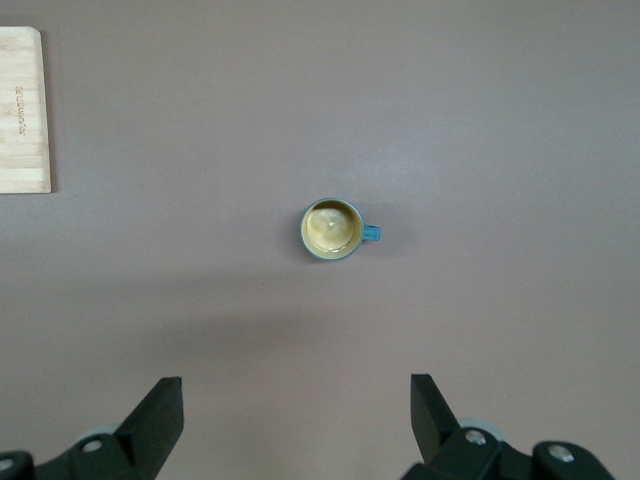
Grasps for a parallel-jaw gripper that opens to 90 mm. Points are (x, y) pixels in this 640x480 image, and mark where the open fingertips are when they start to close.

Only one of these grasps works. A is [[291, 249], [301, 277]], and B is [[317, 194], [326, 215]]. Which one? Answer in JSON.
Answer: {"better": "B", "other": "misses"}

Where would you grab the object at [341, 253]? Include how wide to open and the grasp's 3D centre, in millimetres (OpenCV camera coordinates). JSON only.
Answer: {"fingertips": [[344, 222], [364, 211]], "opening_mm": 34, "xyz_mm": [47, -37, 575]}

